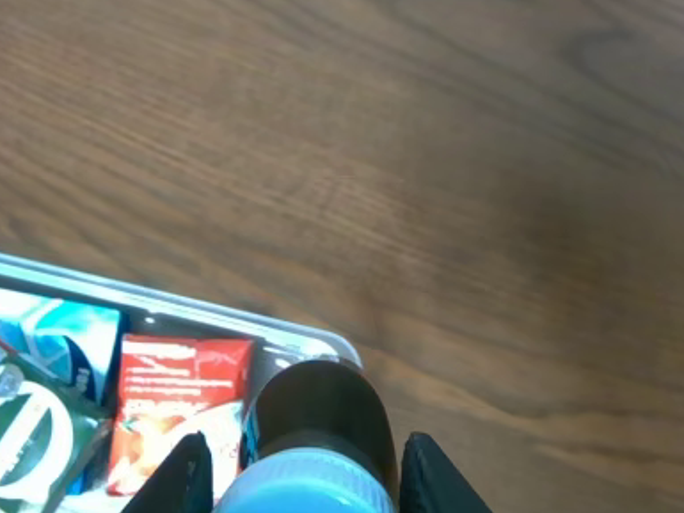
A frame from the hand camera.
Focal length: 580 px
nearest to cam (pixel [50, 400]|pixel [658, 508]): Pixel [50, 400]
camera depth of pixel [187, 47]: 38.0 cm
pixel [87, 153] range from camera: 36.0 cm
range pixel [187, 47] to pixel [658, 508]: 41.0 cm
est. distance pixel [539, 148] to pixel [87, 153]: 29.2 cm
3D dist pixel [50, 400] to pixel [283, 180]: 18.5 cm
